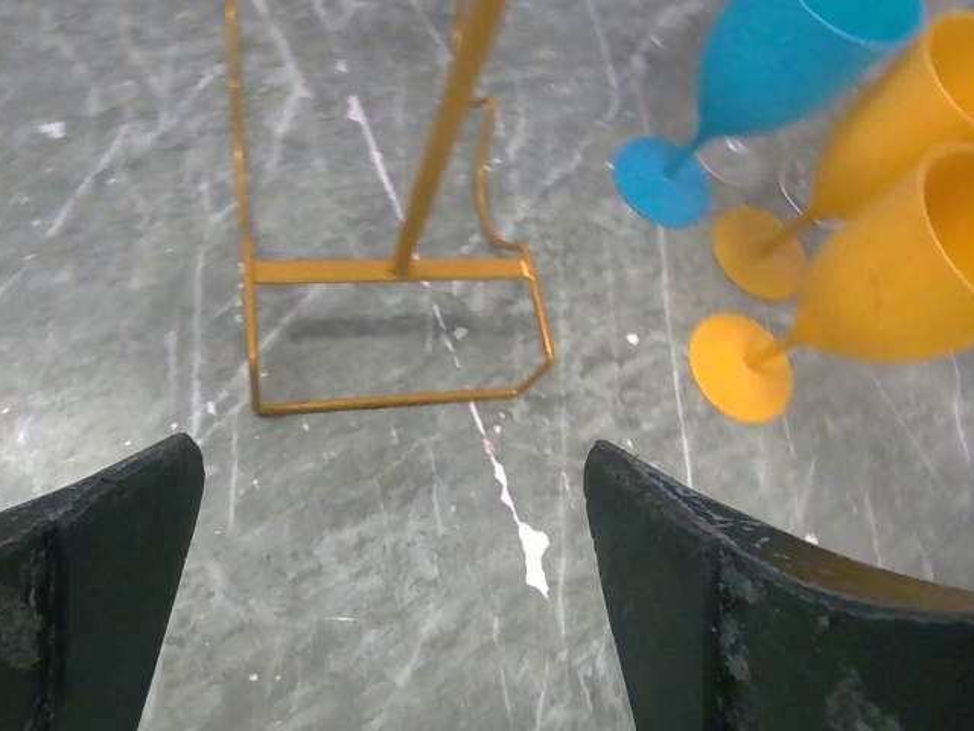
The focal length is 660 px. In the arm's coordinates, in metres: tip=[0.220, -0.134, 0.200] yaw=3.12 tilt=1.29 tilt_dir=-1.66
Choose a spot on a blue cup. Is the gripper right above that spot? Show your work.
Blue cup: at (789, 52)
Going straight down, the gripper lands at: (312, 549)
Error right in the picture ~ 0.196 m
Error up in the picture ~ 0.220 m
Picture right, in the arm's axes = (cos(yaw), sin(yaw)) = (cos(3.12), sin(3.12)) = (-1.000, 0.022)
Picture up, in the arm's axes = (-sin(yaw), cos(yaw)) = (-0.022, -1.000)
Move = error right * picture right + error up * picture up = 0.196 * (-1.000, 0.022) + 0.220 * (-0.022, -1.000) = (-0.201, -0.216) m
New position = tip + move = (0.220, -0.134) + (-0.201, -0.216) = (0.019, -0.350) m
Length of the move = sqrt((-0.201)**2 + (-0.216)**2) = 0.295 m
Lined up (within 0.02 m)? 0.295 >= 0.02, so no
